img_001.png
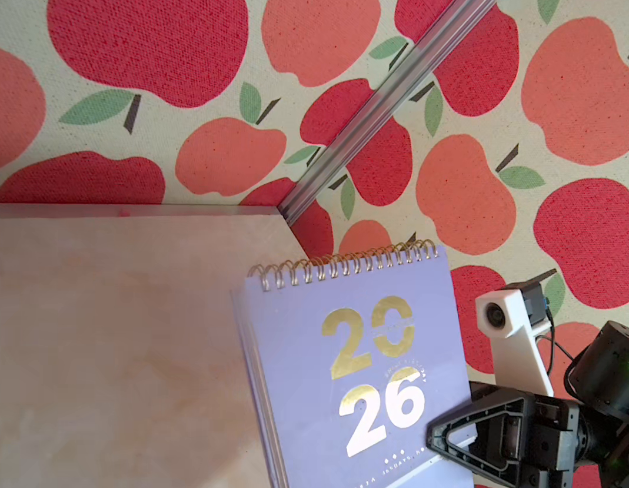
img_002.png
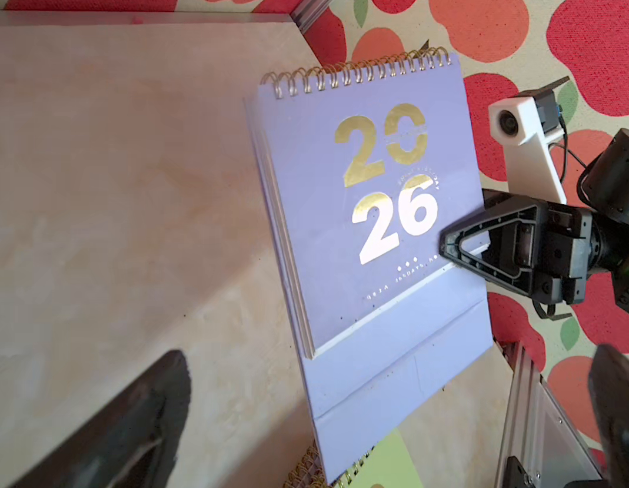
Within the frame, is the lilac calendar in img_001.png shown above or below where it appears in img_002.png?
Below.
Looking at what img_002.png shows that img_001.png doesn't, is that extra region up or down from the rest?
Down.
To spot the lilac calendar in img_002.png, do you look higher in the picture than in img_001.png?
Yes.
